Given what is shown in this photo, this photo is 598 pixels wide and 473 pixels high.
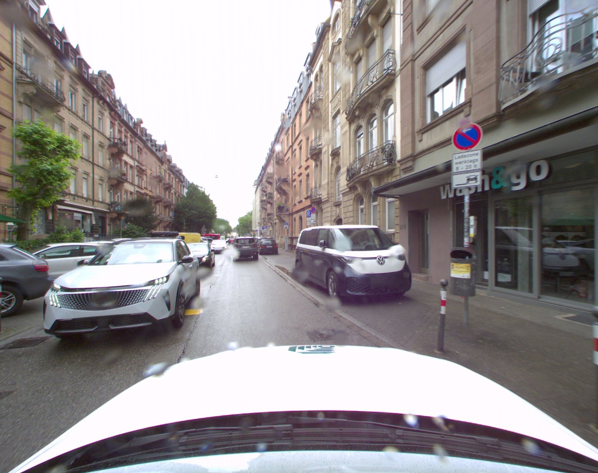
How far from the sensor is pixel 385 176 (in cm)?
1171

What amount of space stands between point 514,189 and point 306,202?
20283mm

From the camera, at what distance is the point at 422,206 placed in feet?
30.2

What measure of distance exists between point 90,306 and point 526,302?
799 cm

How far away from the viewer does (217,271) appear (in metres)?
14.1

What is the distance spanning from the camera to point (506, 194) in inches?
247

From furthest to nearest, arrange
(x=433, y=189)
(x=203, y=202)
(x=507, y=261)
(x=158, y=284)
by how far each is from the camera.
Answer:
(x=203, y=202)
(x=433, y=189)
(x=507, y=261)
(x=158, y=284)

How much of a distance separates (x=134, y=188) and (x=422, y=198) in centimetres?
4157

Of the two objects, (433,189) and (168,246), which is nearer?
(168,246)

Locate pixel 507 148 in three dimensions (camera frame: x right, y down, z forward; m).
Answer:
(3.88, -1.61, 5.18)

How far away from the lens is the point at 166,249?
21.7ft

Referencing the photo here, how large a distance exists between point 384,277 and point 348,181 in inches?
385

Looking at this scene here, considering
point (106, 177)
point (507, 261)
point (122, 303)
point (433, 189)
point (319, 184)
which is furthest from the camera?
point (106, 177)

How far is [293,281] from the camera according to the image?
1015 cm

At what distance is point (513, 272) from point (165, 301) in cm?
772

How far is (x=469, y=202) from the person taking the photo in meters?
8.10

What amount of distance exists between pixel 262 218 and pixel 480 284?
64525 mm

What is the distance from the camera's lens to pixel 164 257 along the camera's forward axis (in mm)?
6705

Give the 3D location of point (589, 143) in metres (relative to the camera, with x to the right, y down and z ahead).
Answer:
(4.97, -1.56, 4.71)

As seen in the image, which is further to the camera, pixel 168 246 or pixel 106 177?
pixel 106 177

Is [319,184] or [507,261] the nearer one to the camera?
[507,261]

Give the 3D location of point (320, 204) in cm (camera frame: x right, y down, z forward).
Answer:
(163, -237, 2100)

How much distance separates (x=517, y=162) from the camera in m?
5.91
